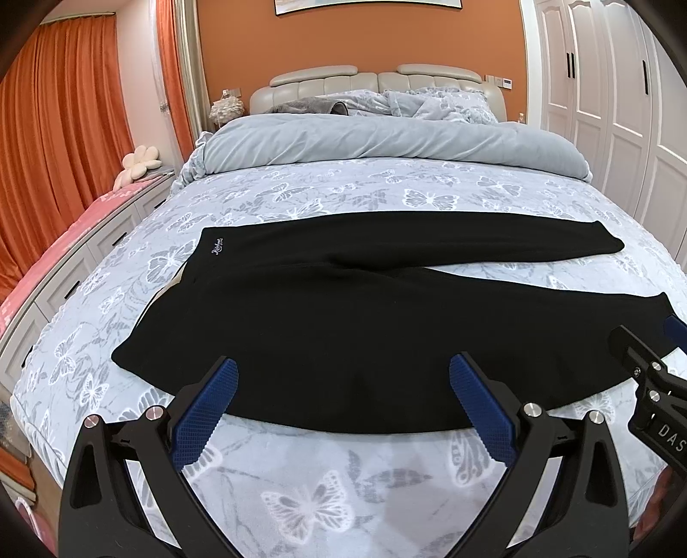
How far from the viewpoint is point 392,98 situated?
112.1cm

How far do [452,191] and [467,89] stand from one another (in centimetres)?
144.1

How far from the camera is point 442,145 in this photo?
0.80 meters

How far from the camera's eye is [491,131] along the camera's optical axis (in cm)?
75.9

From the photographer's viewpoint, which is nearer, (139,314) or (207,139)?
(139,314)

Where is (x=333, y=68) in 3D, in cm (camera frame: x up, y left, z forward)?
(150.4, 6.2, 145.2)

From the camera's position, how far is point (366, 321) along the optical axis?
0.931 feet

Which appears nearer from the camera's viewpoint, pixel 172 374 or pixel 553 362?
pixel 553 362

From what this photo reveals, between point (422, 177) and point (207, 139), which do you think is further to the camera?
point (207, 139)

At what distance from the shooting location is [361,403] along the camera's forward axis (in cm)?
21.5

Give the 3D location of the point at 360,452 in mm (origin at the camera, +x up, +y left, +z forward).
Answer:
(-143, -16, 184)

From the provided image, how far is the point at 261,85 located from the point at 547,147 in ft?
6.69

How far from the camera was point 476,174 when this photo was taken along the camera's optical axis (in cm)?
69.7

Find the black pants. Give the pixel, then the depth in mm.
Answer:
(343,318), 289 mm

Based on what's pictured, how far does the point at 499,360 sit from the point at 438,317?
85 mm

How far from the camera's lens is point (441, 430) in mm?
186

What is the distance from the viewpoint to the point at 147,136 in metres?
1.53

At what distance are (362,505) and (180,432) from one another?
0.542 feet
